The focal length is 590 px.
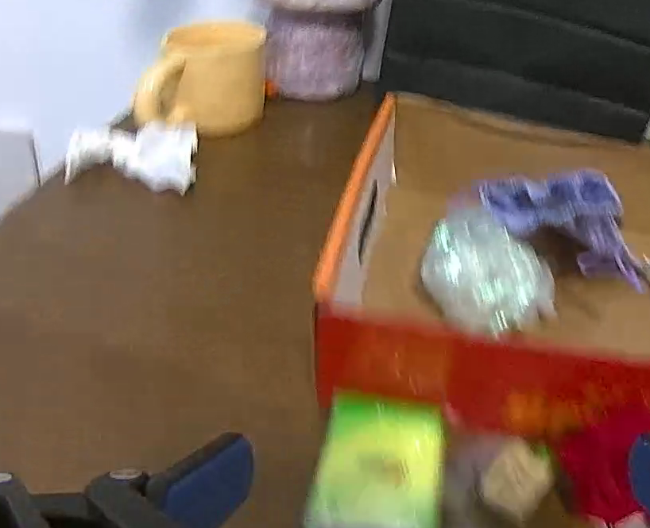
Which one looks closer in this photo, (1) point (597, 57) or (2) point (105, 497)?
(2) point (105, 497)

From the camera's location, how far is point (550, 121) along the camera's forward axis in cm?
50.6

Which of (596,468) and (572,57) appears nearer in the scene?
(596,468)

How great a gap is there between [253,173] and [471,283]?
22.3cm

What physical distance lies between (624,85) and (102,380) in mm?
469

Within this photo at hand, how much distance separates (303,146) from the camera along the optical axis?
19.54 inches

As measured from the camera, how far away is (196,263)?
368mm

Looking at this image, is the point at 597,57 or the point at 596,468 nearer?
the point at 596,468

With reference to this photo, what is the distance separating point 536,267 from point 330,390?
0.421 ft

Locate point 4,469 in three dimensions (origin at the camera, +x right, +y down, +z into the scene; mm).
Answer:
(-159, 94, 244)

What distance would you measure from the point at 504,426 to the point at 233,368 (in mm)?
139

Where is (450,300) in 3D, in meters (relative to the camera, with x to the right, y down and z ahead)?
(0.065, 0.019, 0.306)

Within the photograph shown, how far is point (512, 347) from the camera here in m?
0.222

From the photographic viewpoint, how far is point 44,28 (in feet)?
2.444

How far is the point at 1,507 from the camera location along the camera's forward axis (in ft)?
0.270

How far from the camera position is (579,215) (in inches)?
11.05

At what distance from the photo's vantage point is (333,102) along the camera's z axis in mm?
575

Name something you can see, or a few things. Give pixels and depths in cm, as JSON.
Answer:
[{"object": "box", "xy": [605, 387], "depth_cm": 22.6}]
